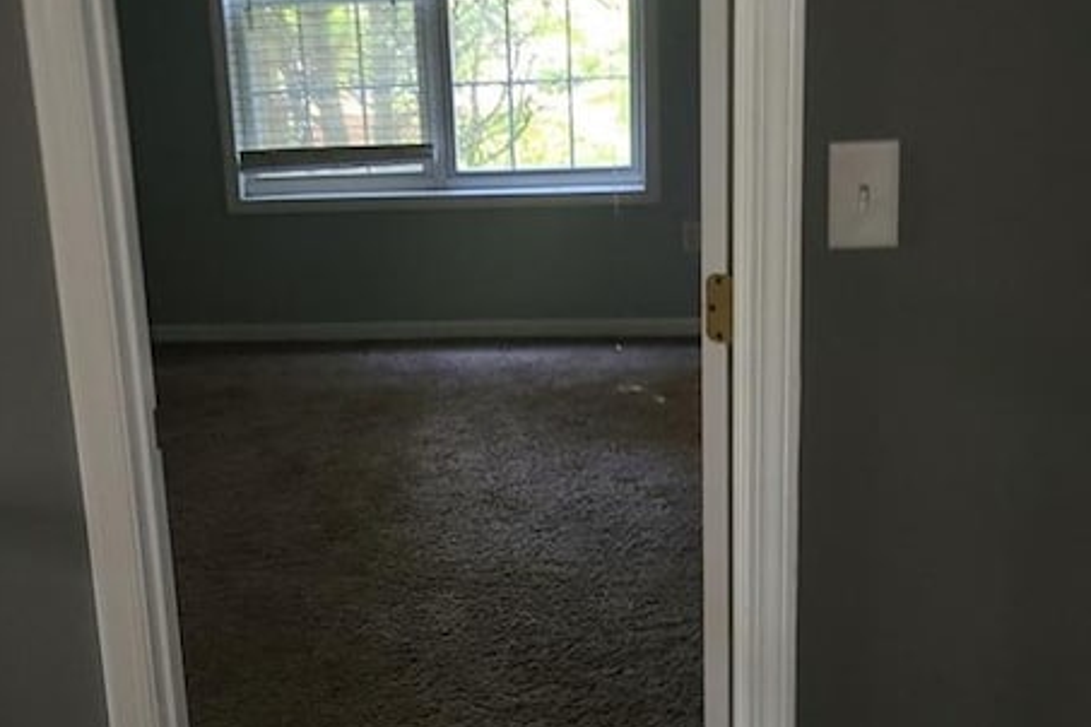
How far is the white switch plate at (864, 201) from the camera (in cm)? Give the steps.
Opposite edges: (863, 140), (863, 250)
Physical span ≈ 11.8 cm
Span in the image = 250 - 140 = 110 px
Focal length ≈ 1380 px
Depth = focal length * physical span / span in the image = 1380 * 11.8 / 110 = 148.0 cm
